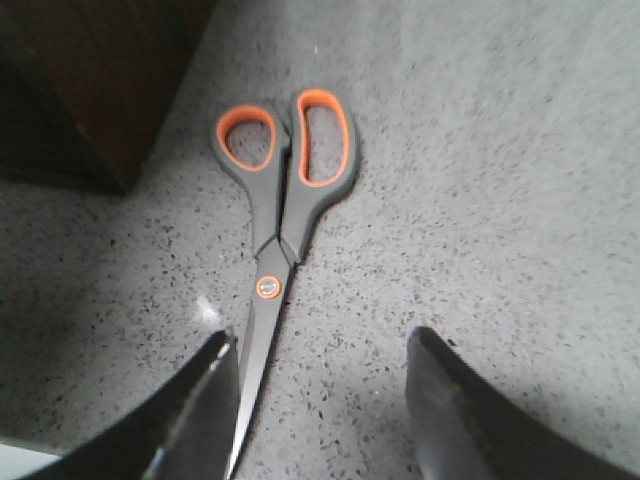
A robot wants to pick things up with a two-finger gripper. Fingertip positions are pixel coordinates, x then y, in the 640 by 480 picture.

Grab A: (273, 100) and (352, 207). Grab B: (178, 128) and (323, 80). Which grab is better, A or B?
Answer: A

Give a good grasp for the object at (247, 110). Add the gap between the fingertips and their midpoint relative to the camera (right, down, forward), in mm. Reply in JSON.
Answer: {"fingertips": [[229, 224], [379, 153]], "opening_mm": 86, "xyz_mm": [-8, -21, 249]}

